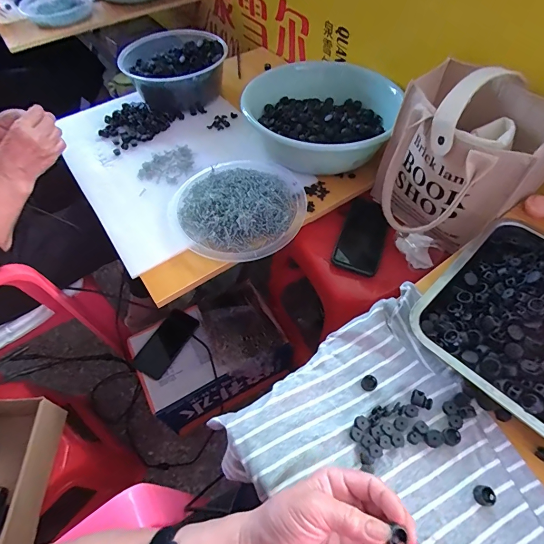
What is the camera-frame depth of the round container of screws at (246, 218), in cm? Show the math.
Edges: (168, 211), (306, 211)
Real size across the line of sight ~ 24.1 cm
Apparent size = 306 - 168 = 138 px
Focal length ~ 360 px
Depth = focal length * real size / apparent size = 360 * 24.1 / 138 = 62.9 cm
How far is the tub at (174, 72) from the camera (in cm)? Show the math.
Edges: (117, 60), (225, 60)
Real size across the line of sight ~ 24.7 cm
Apparent size = 225 - 117 = 108 px
Depth = focal length * real size / apparent size = 360 * 24.7 / 108 = 82.3 cm
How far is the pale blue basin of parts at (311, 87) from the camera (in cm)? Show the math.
Edges: (240, 105), (401, 105)
Real size across the line of sight ~ 31.3 cm
Apparent size = 401 - 240 = 161 px
Depth = focal length * real size / apparent size = 360 * 31.3 / 161 = 70.0 cm
